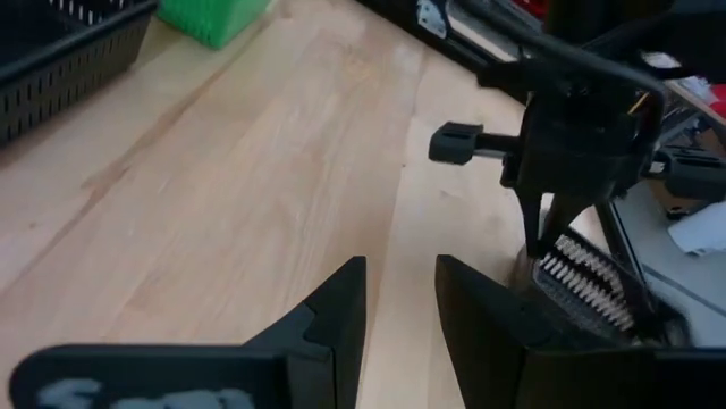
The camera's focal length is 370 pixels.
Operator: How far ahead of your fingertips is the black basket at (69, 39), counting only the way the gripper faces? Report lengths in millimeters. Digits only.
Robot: 129
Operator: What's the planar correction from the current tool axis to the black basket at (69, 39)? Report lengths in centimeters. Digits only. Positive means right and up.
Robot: [-17.7, 7.3]
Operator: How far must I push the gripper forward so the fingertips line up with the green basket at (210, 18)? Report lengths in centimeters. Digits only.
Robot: 24.9
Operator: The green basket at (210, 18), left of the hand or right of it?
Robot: left
